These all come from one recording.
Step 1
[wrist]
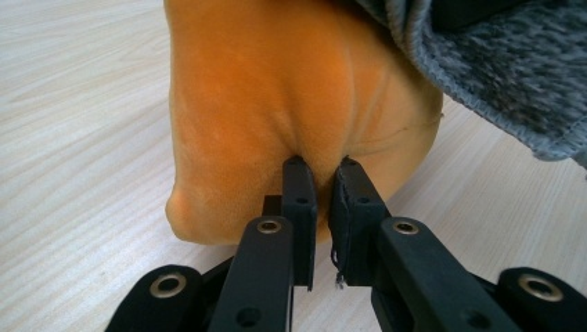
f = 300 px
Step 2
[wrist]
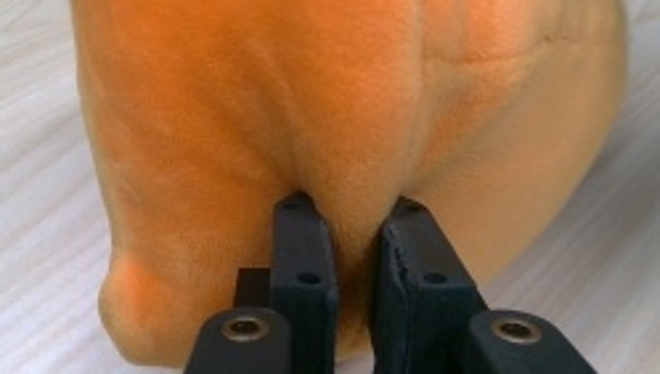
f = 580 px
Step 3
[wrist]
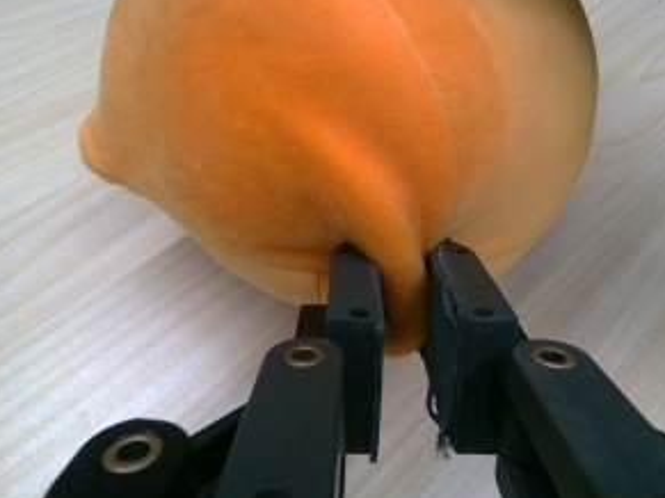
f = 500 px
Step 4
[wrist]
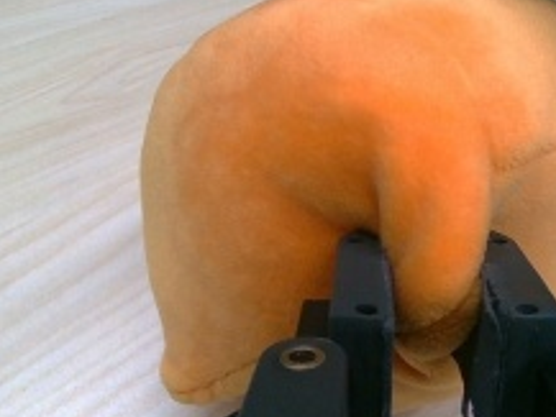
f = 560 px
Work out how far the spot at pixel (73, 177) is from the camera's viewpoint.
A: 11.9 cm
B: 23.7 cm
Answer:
B
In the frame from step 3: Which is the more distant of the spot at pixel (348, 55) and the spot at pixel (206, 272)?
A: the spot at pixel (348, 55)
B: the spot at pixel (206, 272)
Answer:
B
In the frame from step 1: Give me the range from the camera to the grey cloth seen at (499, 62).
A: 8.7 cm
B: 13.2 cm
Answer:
A
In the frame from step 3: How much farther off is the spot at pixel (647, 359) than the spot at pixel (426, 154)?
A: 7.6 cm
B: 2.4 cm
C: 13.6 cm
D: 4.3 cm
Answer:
A
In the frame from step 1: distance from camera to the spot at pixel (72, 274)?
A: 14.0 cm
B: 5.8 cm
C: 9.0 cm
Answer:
A
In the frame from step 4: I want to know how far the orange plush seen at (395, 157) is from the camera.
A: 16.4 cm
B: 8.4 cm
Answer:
B
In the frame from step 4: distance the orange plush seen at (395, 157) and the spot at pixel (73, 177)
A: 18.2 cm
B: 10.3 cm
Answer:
A
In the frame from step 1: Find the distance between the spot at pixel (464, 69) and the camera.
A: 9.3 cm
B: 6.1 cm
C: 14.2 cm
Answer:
A
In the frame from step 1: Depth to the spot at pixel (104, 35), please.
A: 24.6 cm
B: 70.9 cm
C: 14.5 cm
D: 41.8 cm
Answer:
A
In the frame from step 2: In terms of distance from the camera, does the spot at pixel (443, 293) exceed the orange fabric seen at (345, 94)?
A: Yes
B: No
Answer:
B
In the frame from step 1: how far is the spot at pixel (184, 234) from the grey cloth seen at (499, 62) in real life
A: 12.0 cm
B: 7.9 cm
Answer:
A
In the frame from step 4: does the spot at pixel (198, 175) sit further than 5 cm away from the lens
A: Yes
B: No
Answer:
A
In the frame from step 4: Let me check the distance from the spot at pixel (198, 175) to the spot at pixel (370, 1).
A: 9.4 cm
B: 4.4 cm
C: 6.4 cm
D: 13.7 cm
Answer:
B
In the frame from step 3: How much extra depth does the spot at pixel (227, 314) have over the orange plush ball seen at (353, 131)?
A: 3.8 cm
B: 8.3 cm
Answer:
B
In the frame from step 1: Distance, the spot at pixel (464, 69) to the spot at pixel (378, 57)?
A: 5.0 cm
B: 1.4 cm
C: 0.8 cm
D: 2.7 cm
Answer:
D
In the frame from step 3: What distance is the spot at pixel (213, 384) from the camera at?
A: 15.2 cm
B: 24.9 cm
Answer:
A
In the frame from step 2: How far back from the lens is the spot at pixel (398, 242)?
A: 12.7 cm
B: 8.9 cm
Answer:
B
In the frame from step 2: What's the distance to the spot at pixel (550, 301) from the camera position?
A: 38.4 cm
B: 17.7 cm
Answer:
B
